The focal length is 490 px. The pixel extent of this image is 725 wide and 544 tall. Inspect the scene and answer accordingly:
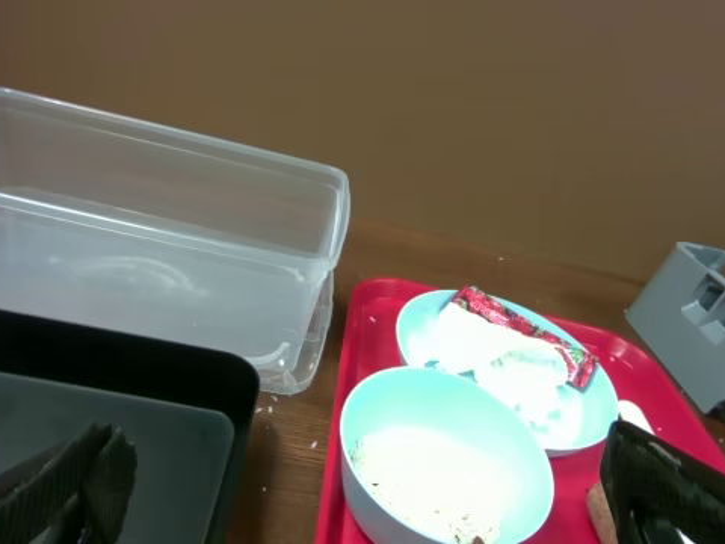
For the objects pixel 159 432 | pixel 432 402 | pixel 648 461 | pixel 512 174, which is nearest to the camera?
pixel 648 461

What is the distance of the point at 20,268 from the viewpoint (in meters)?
0.298

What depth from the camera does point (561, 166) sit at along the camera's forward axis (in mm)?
592

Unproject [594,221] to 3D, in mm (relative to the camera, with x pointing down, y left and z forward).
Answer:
(-65, -299, 626)

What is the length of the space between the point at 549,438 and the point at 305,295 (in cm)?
20.7

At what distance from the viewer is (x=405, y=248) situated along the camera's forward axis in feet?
1.898

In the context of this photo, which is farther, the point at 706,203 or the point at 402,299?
the point at 706,203

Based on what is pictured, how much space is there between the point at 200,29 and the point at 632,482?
571 millimetres

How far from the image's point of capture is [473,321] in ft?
1.394

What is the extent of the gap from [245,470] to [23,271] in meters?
0.183

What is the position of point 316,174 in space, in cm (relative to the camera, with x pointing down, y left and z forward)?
(-8.6, 4.0, 43.2)

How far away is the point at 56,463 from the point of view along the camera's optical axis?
0.075m

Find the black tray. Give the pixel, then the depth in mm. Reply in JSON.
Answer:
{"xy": [37, 423], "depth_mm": 268}

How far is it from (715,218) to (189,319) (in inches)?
25.62

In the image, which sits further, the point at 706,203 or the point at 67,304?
the point at 706,203

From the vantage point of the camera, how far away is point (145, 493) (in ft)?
0.819

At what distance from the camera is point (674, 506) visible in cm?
7.2

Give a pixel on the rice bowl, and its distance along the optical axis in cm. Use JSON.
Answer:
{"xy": [382, 408], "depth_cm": 30.4}

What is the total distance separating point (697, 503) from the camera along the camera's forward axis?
2.65 inches
